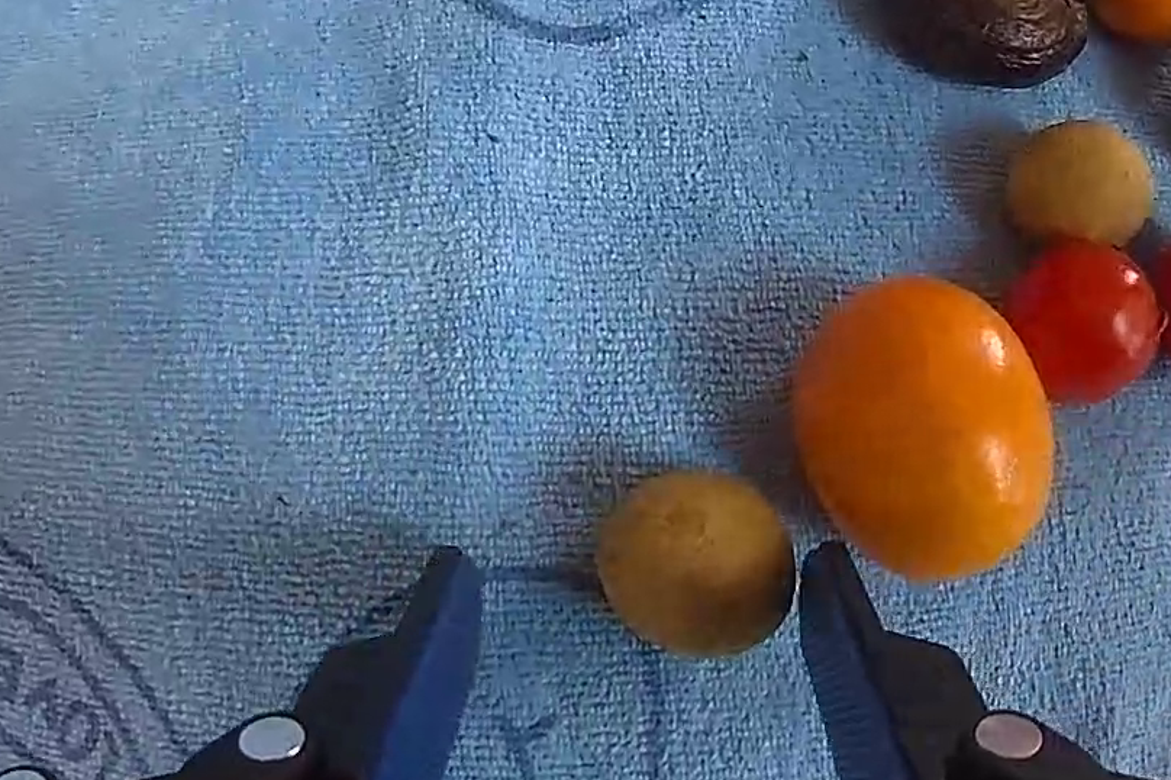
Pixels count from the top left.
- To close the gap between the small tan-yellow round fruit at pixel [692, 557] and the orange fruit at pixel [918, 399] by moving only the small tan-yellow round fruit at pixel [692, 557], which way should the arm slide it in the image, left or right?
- right
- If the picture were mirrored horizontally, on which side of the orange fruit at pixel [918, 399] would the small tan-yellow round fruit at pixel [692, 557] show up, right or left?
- right
